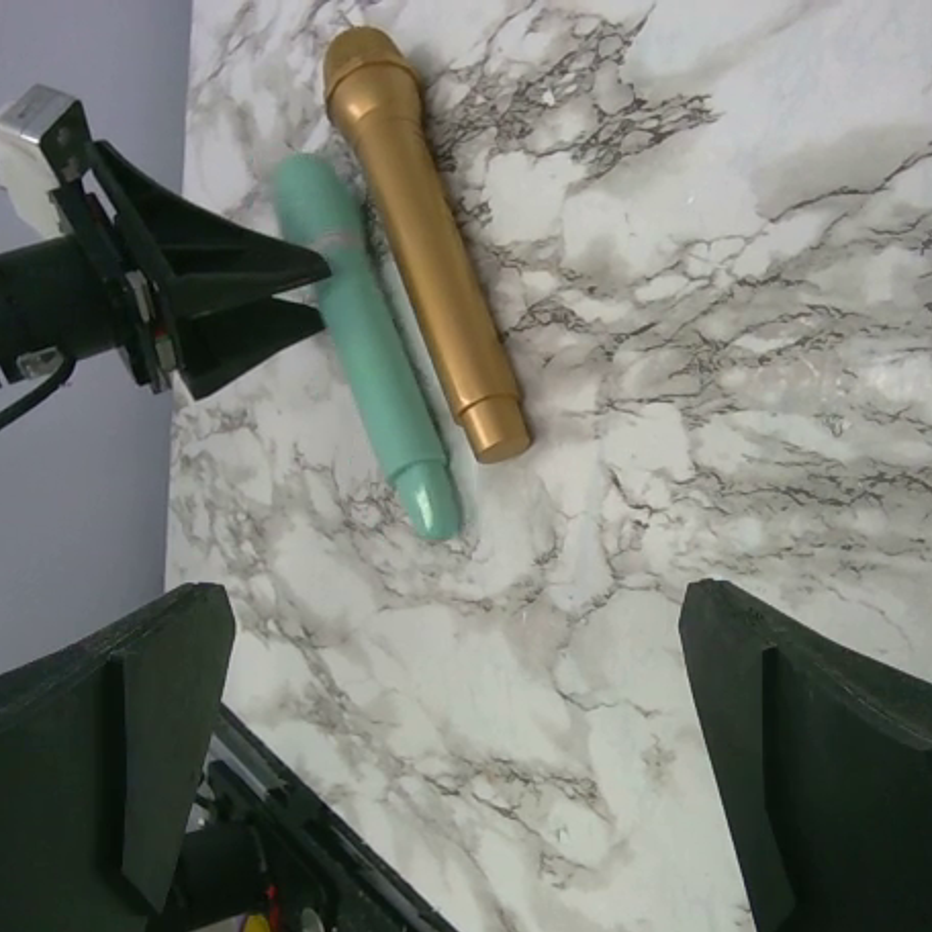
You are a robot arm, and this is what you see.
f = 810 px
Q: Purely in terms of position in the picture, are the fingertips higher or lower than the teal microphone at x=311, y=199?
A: lower
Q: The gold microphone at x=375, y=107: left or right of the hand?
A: left
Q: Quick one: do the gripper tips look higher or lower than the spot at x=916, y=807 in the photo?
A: higher
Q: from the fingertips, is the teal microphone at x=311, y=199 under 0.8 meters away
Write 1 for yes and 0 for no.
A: 1
